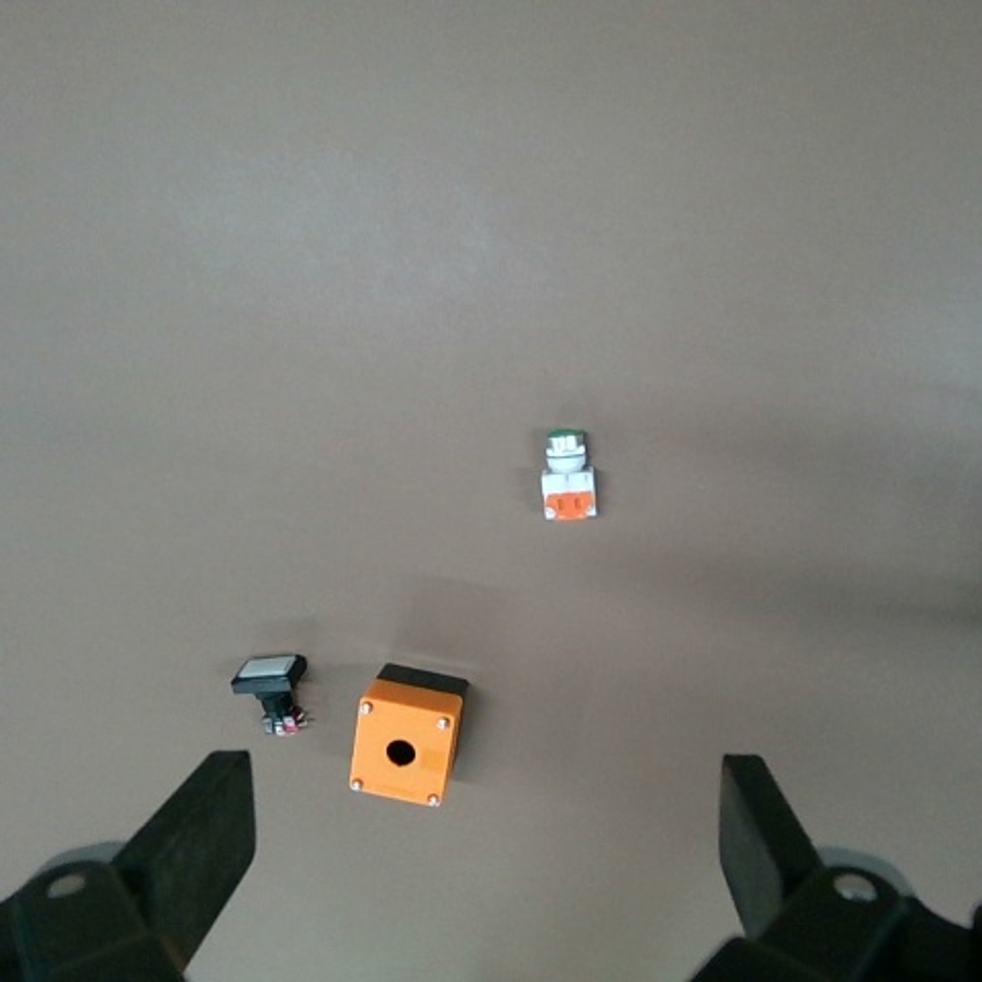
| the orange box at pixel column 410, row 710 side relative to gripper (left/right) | left |
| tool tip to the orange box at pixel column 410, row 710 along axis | 40.5 cm |
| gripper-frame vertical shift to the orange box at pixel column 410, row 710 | 12.8 cm down |
